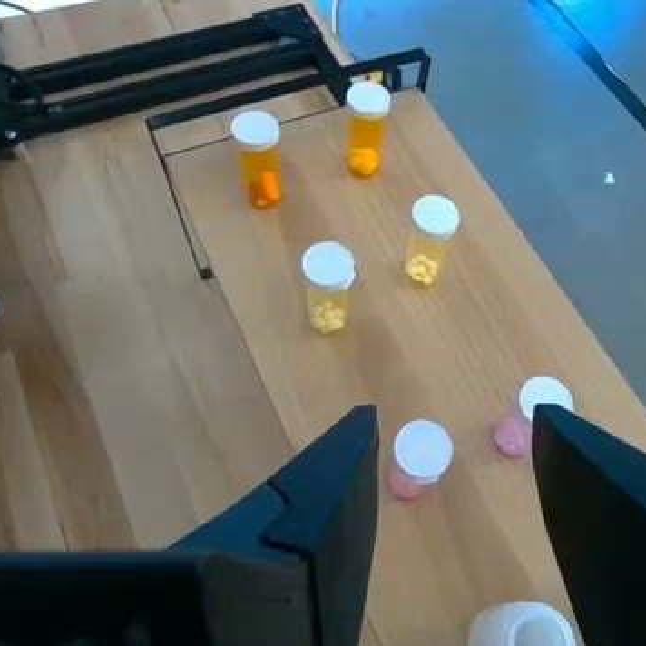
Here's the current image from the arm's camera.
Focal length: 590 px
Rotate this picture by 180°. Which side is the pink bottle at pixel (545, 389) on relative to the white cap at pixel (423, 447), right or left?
left
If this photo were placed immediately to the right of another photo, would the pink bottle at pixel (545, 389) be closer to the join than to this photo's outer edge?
no
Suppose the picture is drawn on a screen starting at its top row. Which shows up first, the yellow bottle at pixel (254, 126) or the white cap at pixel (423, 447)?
the yellow bottle
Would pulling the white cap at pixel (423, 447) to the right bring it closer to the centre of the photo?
no
